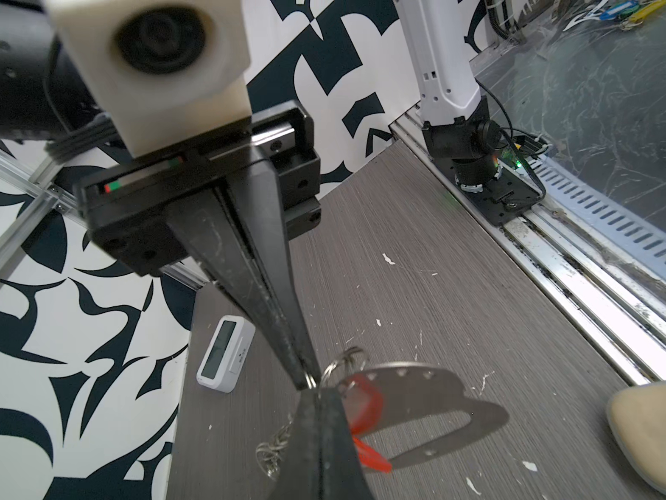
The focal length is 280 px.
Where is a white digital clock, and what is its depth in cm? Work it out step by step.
Position in the image: (224, 358)
Endpoints: (208, 346), (244, 359)
Apparent span = sqrt((244 - 208)^2 + (359 - 346)^2) = 38 px
True span ≈ 8.3 cm
Distance = focal length * true span / apparent span = 280 * 8.3 / 38 = 61.2 cm
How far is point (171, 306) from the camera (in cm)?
80.9
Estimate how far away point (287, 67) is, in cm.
61.3
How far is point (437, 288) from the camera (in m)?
0.436
